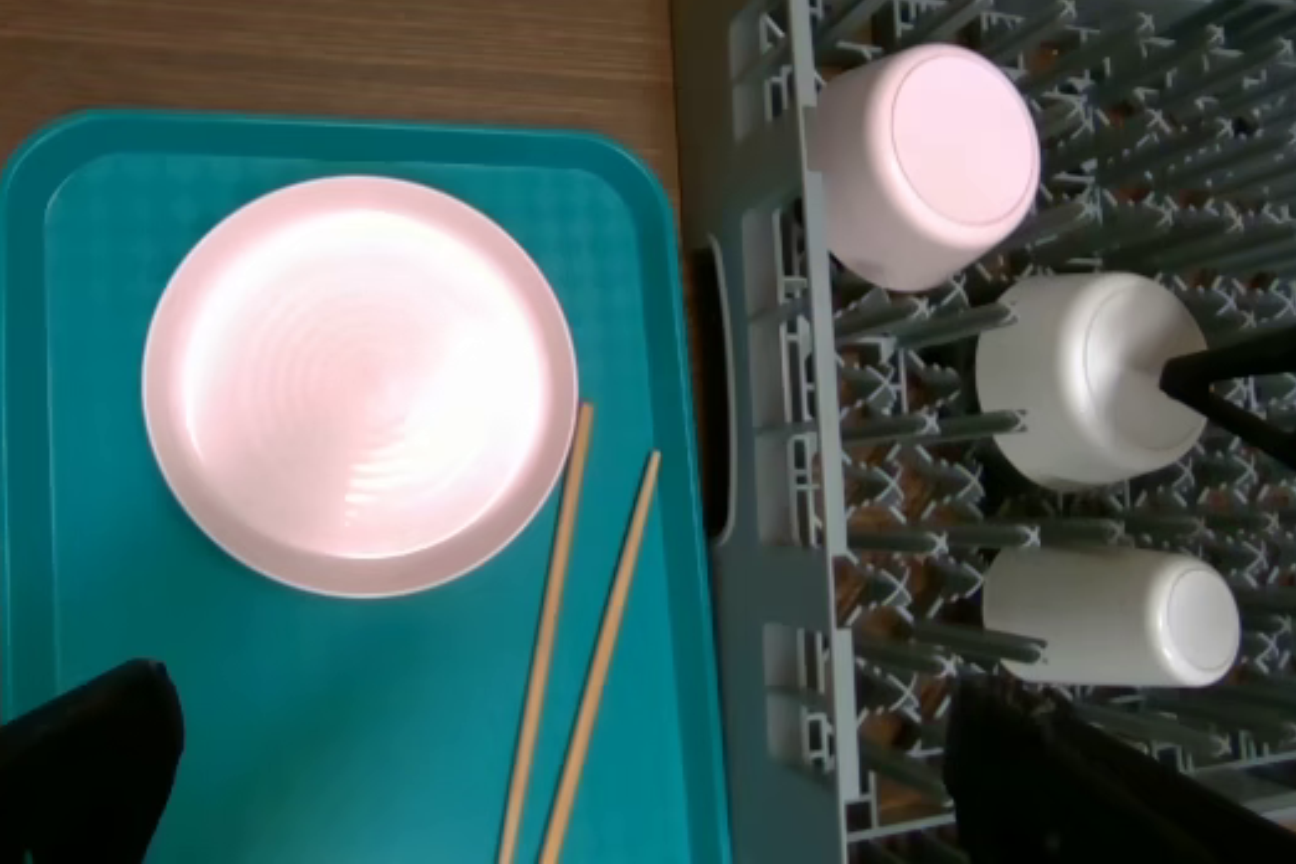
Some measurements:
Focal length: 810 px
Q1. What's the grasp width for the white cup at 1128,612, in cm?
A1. 6.2 cm.

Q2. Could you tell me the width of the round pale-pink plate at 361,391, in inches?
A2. 7.3 in.

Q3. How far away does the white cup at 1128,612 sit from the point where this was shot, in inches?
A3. 14.0 in.

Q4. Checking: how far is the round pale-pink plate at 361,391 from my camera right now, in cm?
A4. 36.9 cm.

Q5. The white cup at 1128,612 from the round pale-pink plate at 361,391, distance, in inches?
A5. 14.1 in.

